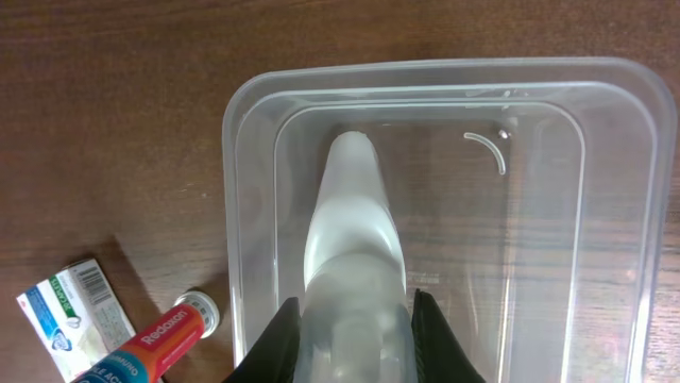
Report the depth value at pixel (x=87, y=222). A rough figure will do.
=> 0.26 m
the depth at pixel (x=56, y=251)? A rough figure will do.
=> 0.27 m
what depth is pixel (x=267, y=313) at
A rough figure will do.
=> 0.24 m
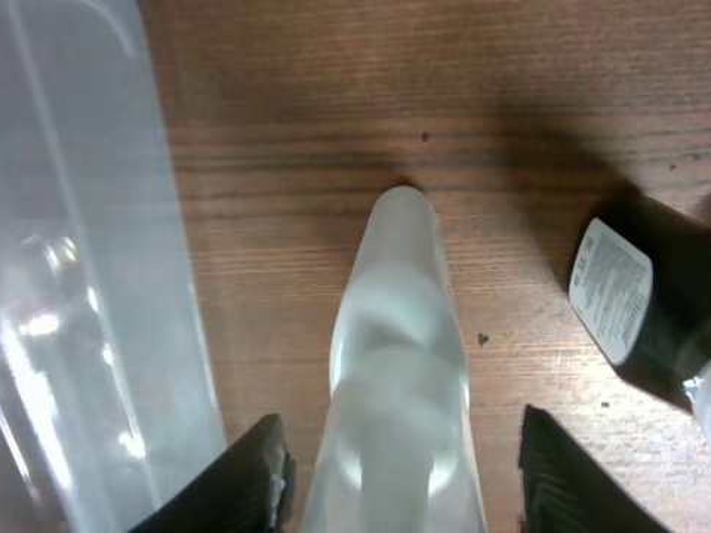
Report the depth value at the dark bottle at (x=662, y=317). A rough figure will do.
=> 0.12 m
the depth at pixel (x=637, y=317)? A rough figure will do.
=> 0.13 m
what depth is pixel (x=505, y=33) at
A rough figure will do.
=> 0.16 m
